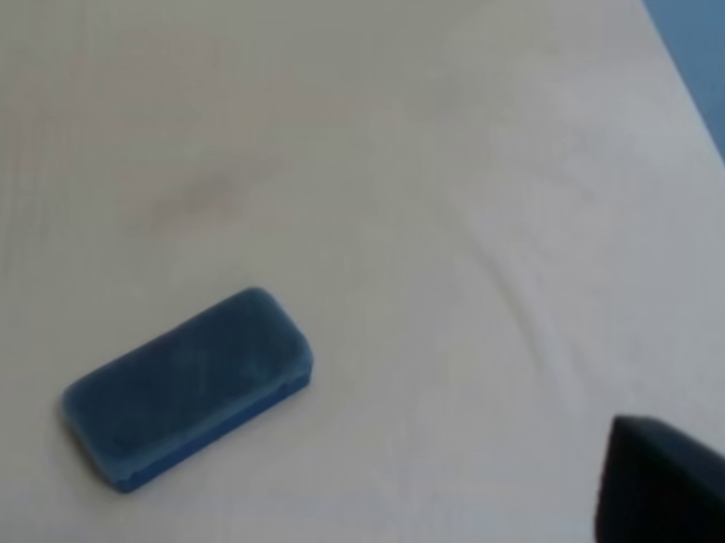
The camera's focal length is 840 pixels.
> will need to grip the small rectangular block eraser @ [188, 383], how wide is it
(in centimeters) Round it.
about 5 centimeters
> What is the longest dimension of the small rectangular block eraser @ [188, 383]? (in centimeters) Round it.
about 11 centimeters
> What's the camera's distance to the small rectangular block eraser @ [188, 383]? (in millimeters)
about 385 millimeters
